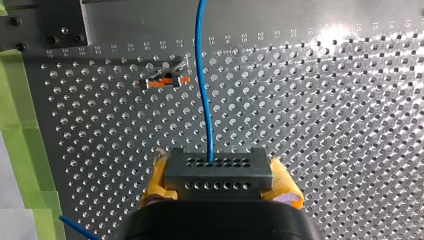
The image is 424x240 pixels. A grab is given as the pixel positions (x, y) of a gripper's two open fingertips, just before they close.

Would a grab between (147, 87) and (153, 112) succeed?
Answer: No

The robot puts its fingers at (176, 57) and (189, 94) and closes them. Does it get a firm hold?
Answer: Yes

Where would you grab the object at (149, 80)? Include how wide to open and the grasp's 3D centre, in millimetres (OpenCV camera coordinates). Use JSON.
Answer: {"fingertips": [[166, 60], [168, 96]], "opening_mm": 29, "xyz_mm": [-37, -40, 243]}

